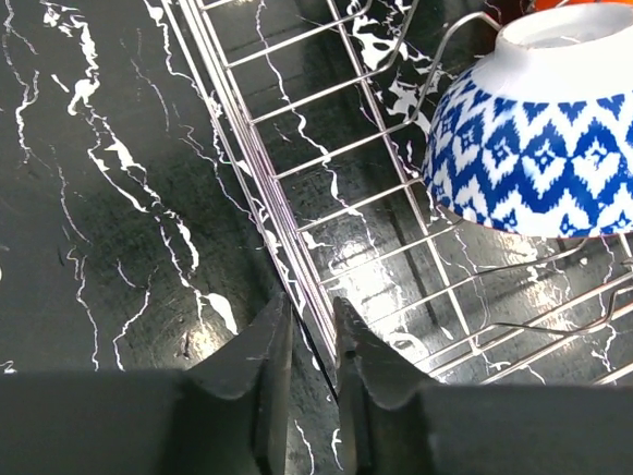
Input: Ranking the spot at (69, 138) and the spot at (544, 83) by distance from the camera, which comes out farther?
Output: the spot at (69, 138)
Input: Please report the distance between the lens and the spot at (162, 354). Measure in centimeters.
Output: 23.3 cm
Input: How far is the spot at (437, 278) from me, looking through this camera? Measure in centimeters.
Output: 25.4 cm
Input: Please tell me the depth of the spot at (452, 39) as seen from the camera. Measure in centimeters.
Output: 25.7 cm
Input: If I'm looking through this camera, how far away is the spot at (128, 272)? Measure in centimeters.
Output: 23.1 cm
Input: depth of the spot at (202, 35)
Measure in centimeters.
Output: 23.7 cm
